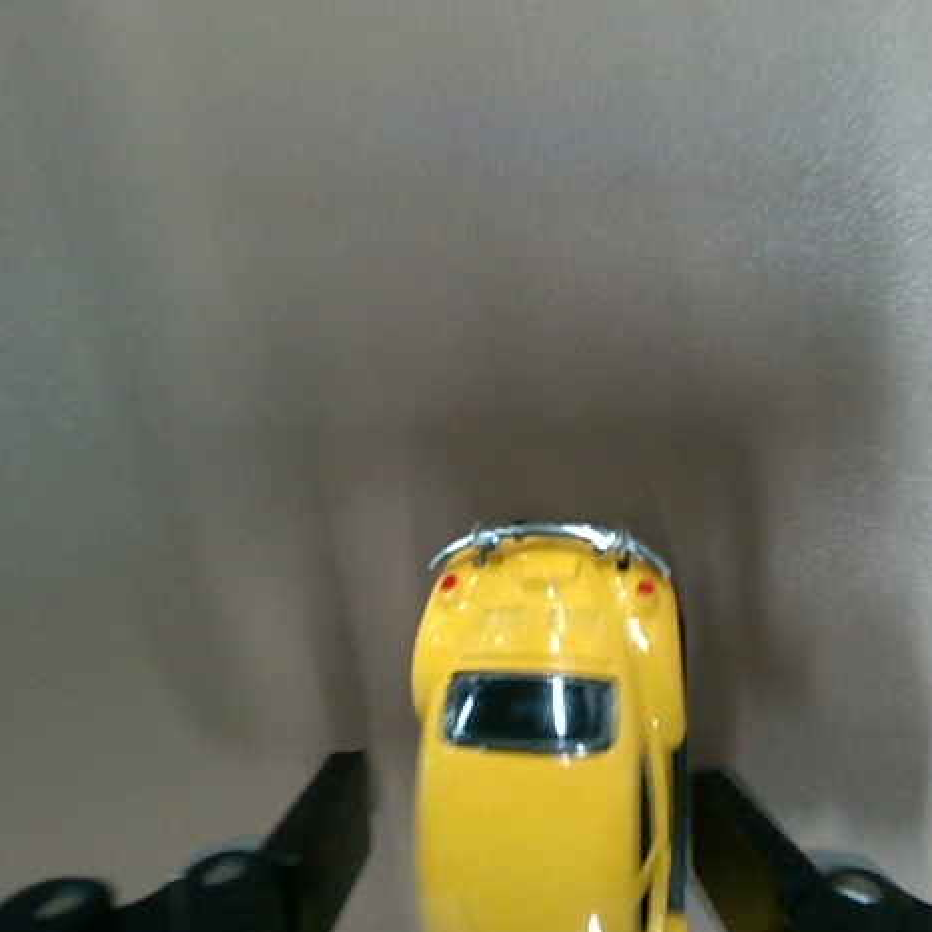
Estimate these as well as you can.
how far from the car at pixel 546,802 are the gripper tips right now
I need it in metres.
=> approx 0.060 m
